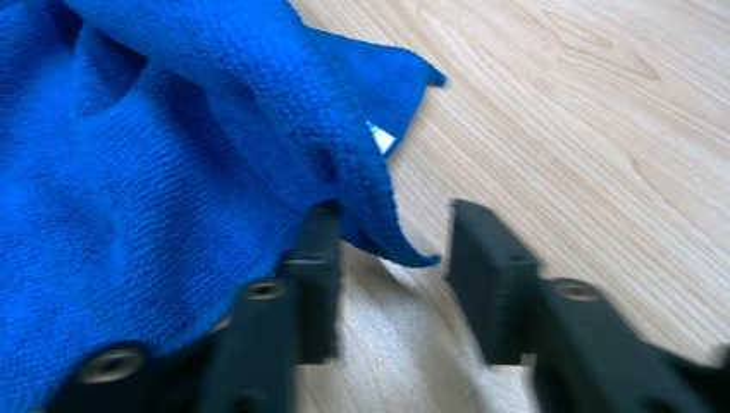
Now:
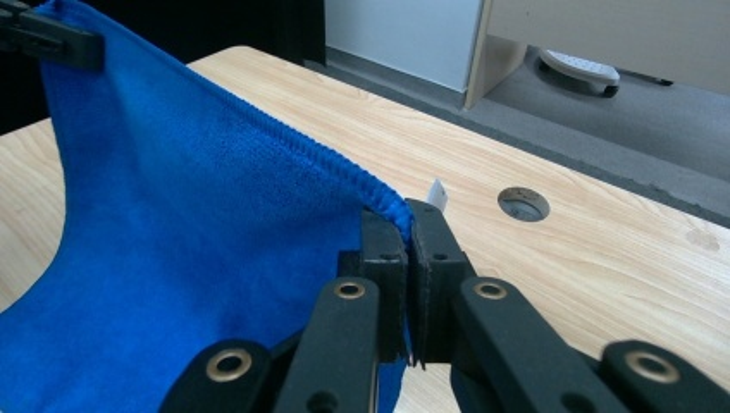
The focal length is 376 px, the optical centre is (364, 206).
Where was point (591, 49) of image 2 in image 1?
out of view
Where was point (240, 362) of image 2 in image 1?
on the gripper
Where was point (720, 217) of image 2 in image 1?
out of view
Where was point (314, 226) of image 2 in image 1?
moved
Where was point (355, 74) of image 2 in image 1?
out of view
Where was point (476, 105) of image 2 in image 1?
out of view
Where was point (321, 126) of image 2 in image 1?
out of view
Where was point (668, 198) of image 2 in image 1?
out of view
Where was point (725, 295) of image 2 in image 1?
out of view
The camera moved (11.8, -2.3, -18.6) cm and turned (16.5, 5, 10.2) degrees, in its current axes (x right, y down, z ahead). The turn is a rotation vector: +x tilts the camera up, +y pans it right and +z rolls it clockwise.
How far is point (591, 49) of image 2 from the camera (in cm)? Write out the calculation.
Match in image 1: out of view, so can't triangulate
Depth ≈ 125.0 cm
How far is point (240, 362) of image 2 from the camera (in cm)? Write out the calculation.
Match in image 1: it moves with the camera, so can't triangulate
Depth ≈ 5.7 cm
